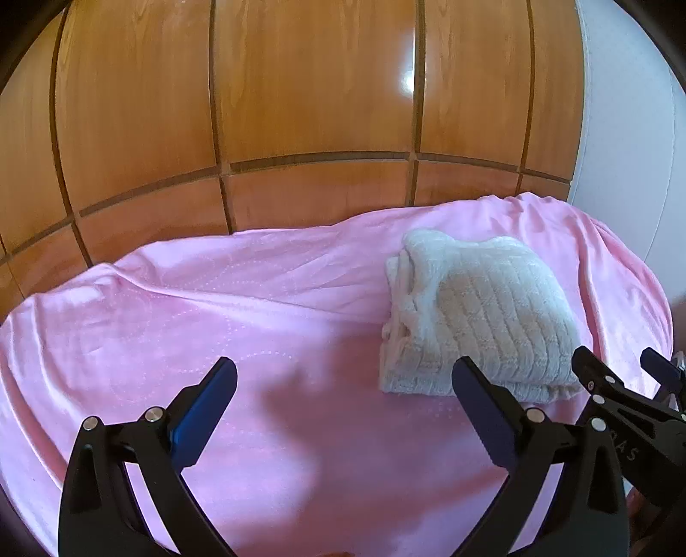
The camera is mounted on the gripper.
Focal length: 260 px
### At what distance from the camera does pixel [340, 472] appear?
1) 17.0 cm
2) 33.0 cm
1

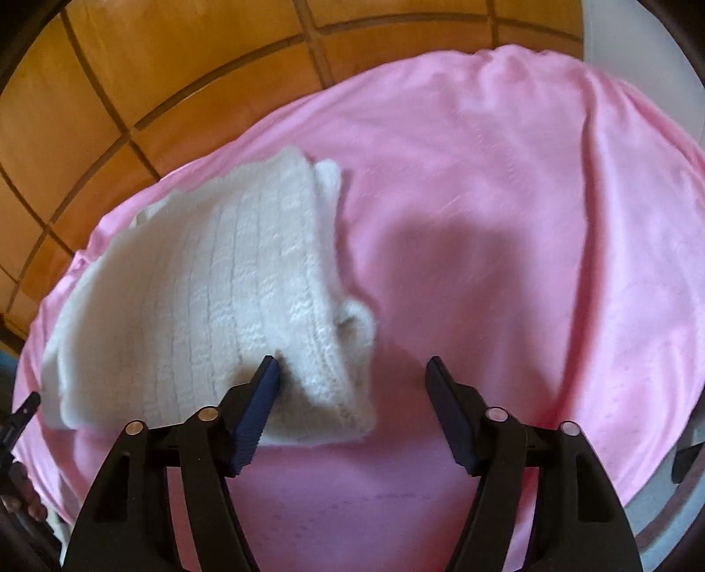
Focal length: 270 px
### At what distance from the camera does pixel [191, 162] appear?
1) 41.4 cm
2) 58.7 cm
1

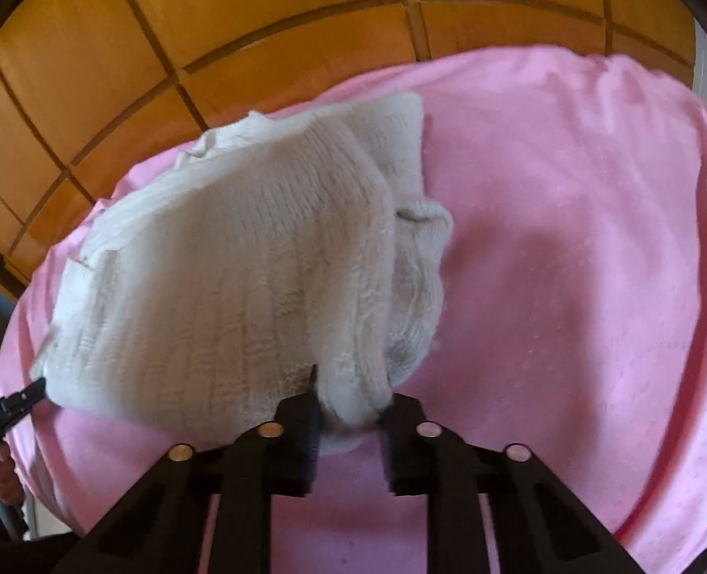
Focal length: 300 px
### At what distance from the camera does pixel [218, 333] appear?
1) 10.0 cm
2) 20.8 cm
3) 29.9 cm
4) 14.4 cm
4

